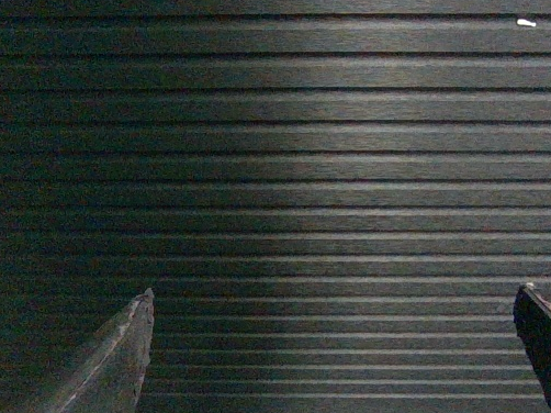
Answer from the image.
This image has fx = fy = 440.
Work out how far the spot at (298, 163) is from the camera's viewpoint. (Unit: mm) The camera is 319 mm from the spot at (298, 163).
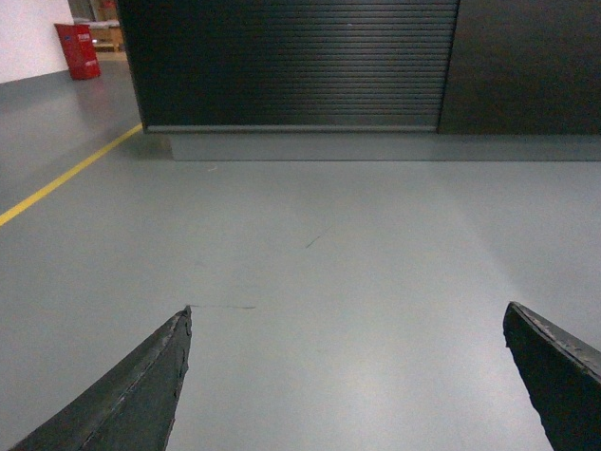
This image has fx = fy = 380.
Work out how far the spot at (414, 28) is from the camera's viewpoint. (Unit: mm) The camera is 1410 mm from the spot at (414, 28).
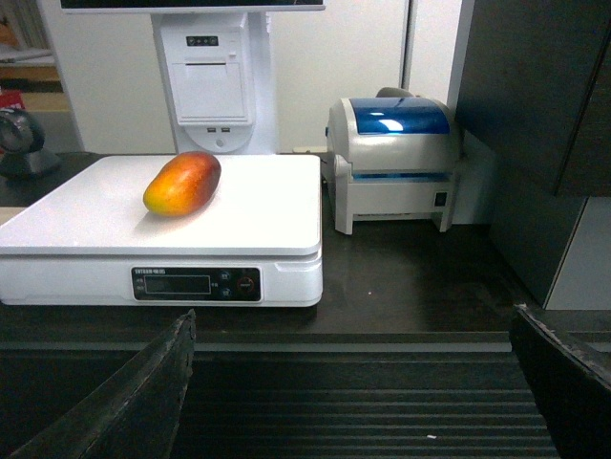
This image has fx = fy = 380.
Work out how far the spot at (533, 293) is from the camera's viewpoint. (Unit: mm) The camera is 452 mm from the spot at (533, 293).
